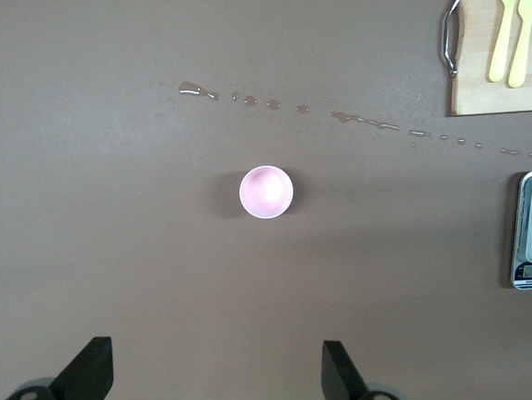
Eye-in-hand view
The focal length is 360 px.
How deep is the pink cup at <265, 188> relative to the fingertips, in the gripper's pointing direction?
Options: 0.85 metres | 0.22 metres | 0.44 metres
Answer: 0.44 metres
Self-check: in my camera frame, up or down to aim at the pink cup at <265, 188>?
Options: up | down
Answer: up
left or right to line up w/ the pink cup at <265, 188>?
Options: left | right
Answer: right
